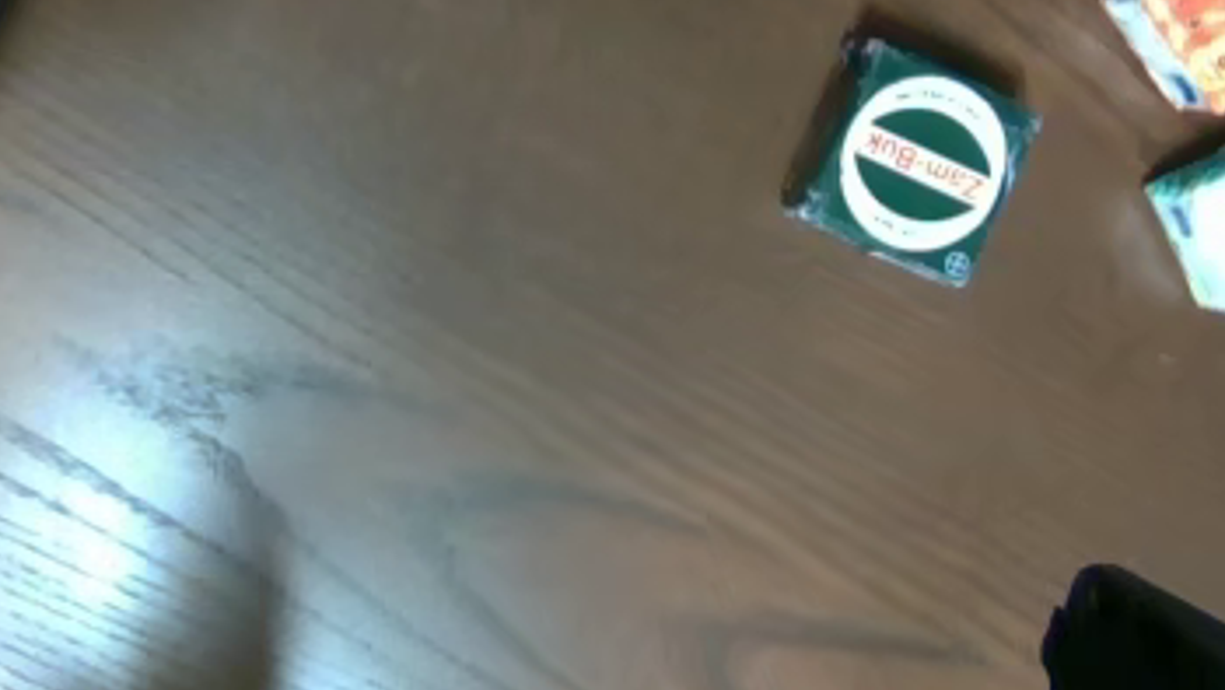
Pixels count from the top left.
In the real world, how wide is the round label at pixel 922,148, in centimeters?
about 5.4 centimeters

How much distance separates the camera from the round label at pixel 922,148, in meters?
about 0.362 meters

